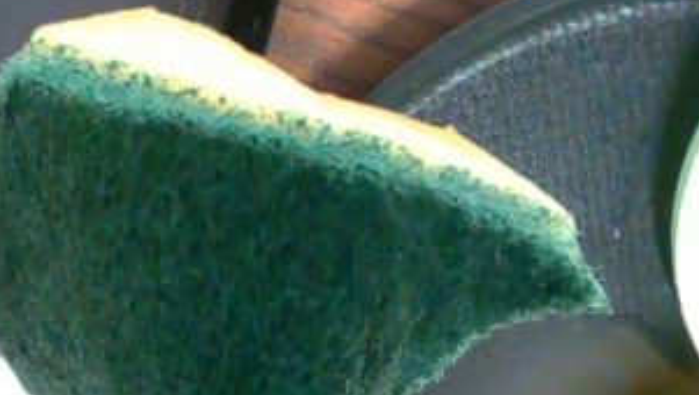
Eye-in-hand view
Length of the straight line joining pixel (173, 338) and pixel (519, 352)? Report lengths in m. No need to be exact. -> 0.22 m
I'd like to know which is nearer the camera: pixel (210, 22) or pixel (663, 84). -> pixel (210, 22)
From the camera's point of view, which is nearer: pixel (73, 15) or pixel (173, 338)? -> pixel (173, 338)
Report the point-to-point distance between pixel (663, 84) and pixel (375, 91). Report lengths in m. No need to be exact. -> 0.10 m
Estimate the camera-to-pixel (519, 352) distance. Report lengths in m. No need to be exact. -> 0.28 m
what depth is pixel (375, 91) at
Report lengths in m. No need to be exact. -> 0.24 m
